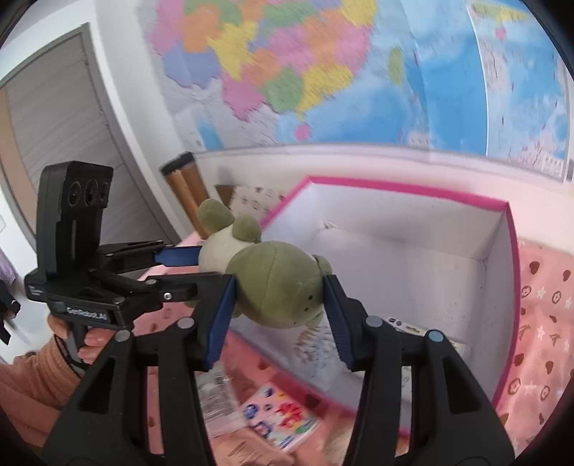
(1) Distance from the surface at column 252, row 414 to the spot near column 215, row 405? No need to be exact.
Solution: 2 in
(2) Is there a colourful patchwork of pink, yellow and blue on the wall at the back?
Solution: Yes, there is.
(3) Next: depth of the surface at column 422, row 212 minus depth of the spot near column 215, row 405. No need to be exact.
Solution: 2 in
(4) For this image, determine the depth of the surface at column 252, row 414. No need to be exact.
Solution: 6 in
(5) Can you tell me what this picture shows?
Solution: A black gripper is at a rounded olive-green object in front of a large open white box with a pink rim, surrounded by pink patterned surfaces and a colourful wall.
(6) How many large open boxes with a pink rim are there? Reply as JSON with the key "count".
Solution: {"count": 1}
